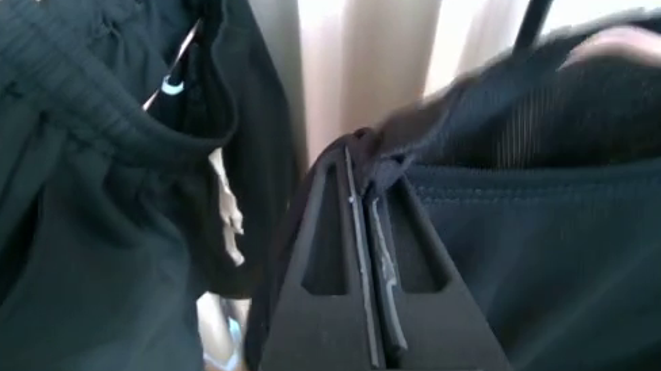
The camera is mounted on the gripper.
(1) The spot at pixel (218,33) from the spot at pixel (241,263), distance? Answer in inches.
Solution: That's roughly 9.2 inches.
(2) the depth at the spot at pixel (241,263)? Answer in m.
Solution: The camera is 0.466 metres from the spot at pixel (241,263).
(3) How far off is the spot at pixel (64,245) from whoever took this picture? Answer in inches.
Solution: Depth: 9.1 inches.
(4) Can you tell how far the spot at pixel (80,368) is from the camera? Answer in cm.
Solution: 24.5 centimetres, roughly.
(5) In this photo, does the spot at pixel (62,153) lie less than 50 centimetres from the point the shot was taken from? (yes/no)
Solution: Yes
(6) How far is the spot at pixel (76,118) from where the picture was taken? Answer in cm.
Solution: The camera is 22.5 centimetres from the spot at pixel (76,118).
